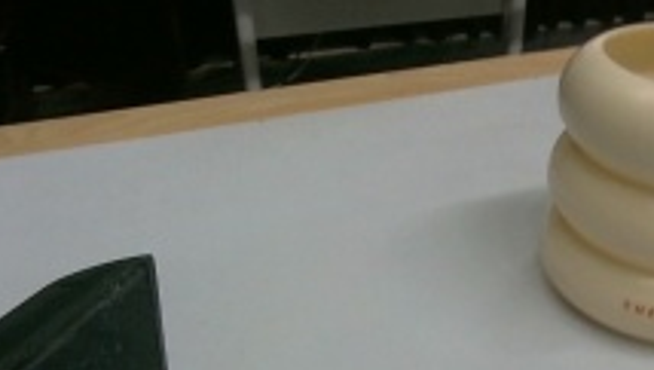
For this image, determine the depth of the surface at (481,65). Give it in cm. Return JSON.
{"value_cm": 55.3}

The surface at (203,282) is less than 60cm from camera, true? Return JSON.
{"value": true}

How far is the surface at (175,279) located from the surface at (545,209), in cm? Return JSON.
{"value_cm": 17.9}

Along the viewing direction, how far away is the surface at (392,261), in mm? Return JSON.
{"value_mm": 297}

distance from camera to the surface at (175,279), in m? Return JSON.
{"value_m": 0.297}

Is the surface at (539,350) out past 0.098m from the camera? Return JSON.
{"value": true}

